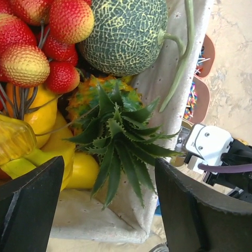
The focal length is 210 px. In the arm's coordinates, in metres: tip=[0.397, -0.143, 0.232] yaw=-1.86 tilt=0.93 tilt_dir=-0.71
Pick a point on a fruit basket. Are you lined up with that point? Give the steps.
Fruit basket: at (179, 68)
Spot straight below the gripper: (72, 147)
Offset right in the image ≈ 0.092 m
Offset up in the image ≈ 0.085 m
Image right, in the arm's axes = (cos(yaw), sin(yaw)) = (cos(-1.86), sin(-1.86)) = (-0.285, -0.958)
Image up, in the arm's axes = (-sin(yaw), cos(yaw)) = (0.958, -0.285)
Move = offset right · image right + offset up · image up = 0.092 · (-0.285, -0.958) + 0.085 · (0.958, -0.285) = (0.055, -0.112) m
Goal = tip + move = (0.397, -0.143) + (0.055, -0.112) = (0.452, -0.255) m
Distance to move = √(0.055² + (-0.112)²) = 0.125 m
Lined up (within 0.02 m)? 0.125 ≥ 0.02, so no
